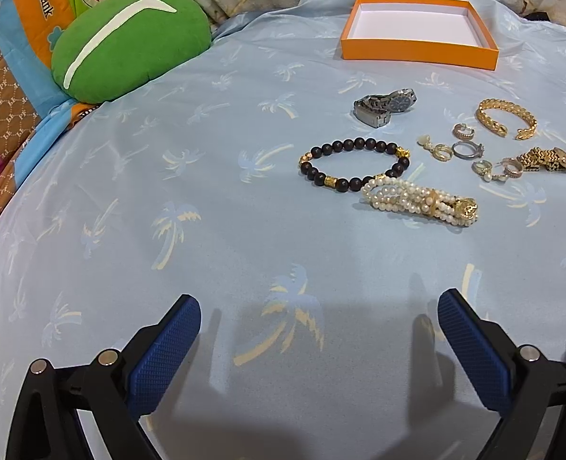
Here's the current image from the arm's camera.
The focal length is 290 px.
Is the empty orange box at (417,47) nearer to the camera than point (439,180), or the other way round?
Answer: point (439,180)
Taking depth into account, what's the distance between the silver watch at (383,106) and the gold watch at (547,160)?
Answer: about 14.2cm
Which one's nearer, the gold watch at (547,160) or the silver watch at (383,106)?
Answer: the gold watch
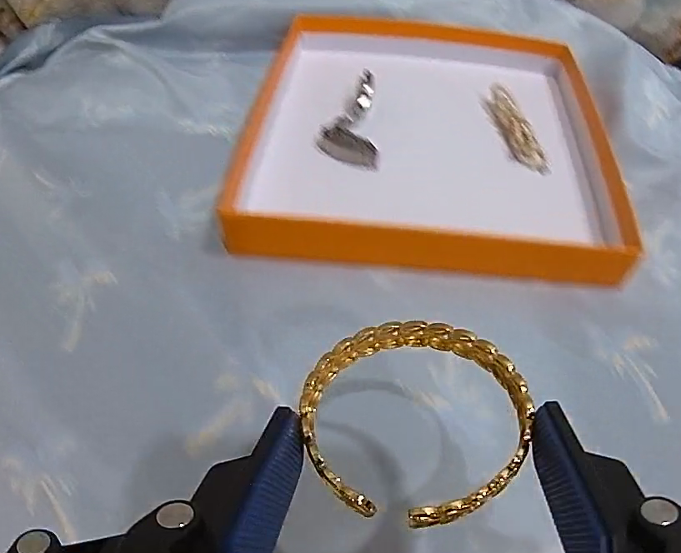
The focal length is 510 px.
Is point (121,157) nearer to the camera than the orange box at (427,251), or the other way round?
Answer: the orange box at (427,251)
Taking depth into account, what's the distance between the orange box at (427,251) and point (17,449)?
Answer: about 20.1cm
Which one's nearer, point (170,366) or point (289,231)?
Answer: point (170,366)
